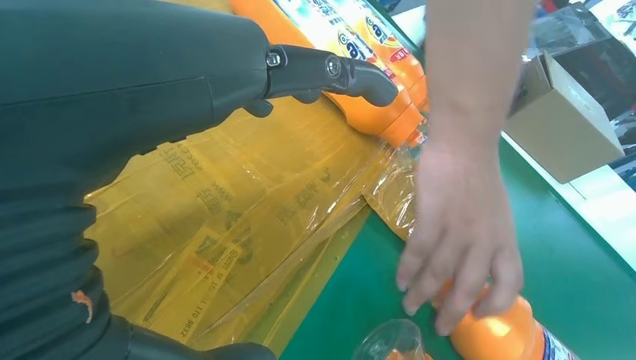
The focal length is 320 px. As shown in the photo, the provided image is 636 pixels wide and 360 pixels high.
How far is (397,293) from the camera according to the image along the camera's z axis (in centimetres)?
31.8
